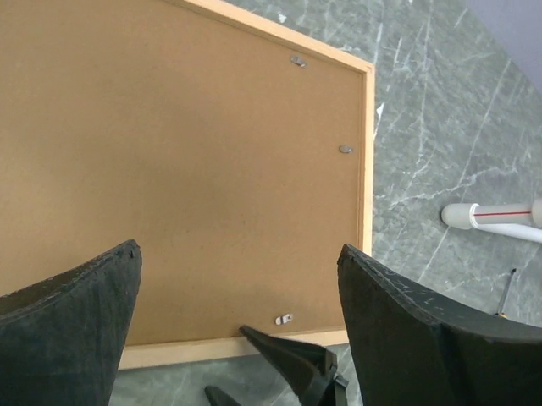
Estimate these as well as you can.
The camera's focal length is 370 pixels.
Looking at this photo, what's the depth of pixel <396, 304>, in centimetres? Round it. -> Close to 9 centimetres.
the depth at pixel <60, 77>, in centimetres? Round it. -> It's about 29 centimetres away.
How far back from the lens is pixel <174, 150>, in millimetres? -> The depth is 334 millimetres.
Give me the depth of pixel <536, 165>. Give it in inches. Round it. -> 29 inches, roughly.
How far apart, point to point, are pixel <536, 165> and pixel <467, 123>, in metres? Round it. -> Estimated: 0.24 metres.
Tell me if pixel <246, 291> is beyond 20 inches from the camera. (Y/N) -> N
